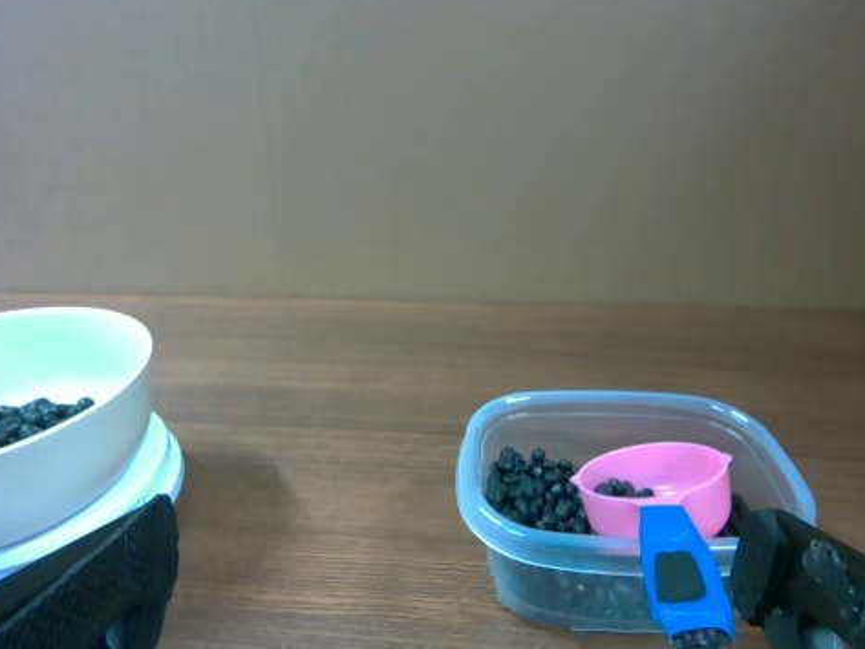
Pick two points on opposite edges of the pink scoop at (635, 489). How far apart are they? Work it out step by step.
True size: about 7.3 cm
Edge pixels: (580, 489), (728, 489)
Size in the image = 728 - 580 = 148 px
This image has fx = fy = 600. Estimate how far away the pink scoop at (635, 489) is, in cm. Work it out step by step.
Depth = focal length * true size / size in the image = 600 * 7.3 / 148 = 29.6 cm
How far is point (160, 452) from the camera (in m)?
0.343
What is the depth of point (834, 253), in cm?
60.0
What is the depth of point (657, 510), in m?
0.249
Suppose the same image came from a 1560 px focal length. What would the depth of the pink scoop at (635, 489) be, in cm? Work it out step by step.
Depth = focal length * true size / size in the image = 1560 * 7.3 / 148 = 76.9 cm
